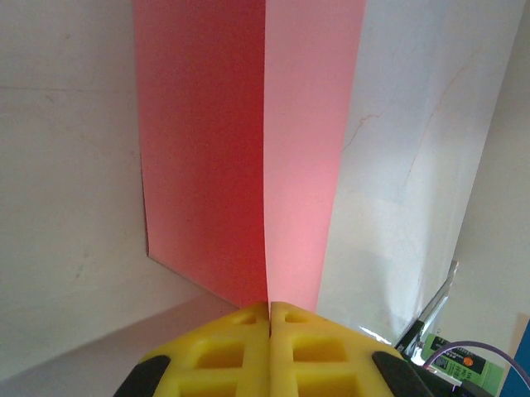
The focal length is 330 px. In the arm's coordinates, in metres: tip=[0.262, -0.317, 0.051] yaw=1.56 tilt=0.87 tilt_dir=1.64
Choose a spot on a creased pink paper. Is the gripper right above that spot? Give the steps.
Creased pink paper: at (306, 165)
Going straight down, the gripper lands at: (197, 275)
Gap right in the image ≈ 0.054 m
Gap up in the image ≈ 0.029 m
Image right, in the arm's axes = (cos(yaw), sin(yaw)) = (cos(1.56), sin(1.56)) = (0.011, 1.000)
Image up, in the arm's axes = (-sin(yaw), cos(yaw)) = (-1.000, 0.011)
Move = gap right × image right + gap up × image up = 0.054 × (0.011, 1.000) + 0.029 × (-1.000, 0.011) = (-0.028, 0.054) m
Target = tip + move = (0.262, -0.317) + (-0.028, 0.054) = (0.234, -0.263) m
Length of the move = √((-0.028)² + 0.054²) = 0.061 m
Lined up (within 0.02 m)? 0.061 ≥ 0.02, so no
